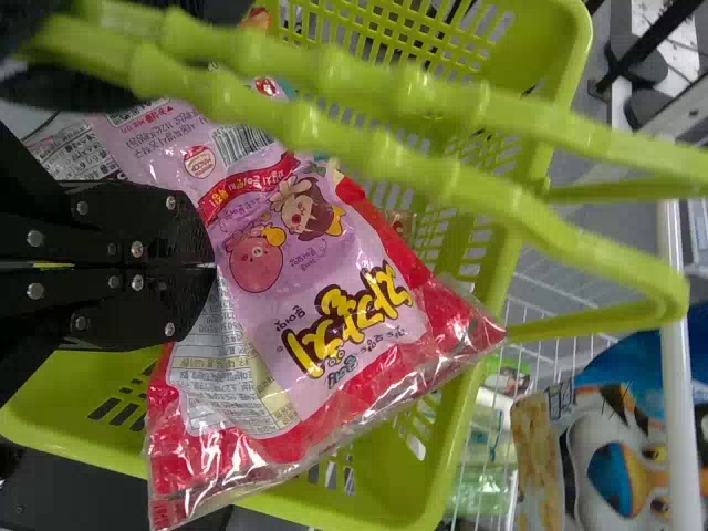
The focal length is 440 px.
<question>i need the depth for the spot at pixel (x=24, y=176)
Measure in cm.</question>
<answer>9.3</answer>
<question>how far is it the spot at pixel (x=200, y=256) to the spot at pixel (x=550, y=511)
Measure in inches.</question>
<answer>16.4</answer>
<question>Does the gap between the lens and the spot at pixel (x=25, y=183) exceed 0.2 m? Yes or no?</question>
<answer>No.</answer>
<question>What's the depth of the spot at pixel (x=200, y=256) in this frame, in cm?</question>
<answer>15.7</answer>
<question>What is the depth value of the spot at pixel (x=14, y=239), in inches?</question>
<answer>3.5</answer>
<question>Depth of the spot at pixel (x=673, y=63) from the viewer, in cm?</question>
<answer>223.1</answer>
